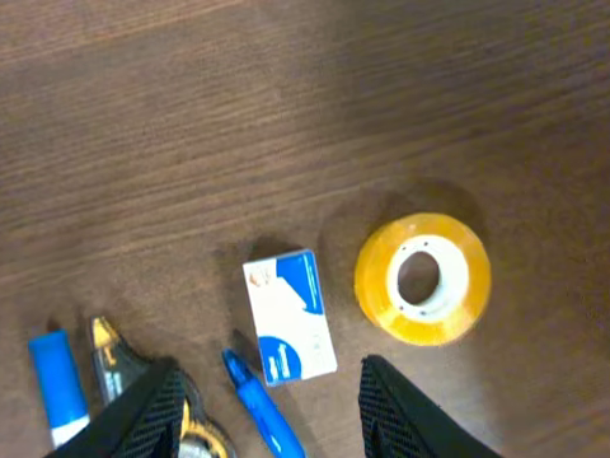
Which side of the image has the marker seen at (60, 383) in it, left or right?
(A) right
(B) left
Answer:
B
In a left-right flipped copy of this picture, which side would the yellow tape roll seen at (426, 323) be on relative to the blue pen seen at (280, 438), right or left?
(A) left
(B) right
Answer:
A
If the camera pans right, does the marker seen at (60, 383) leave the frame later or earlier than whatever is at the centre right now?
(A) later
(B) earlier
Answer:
B
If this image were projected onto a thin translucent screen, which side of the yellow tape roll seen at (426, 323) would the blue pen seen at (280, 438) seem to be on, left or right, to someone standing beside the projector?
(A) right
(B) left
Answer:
B
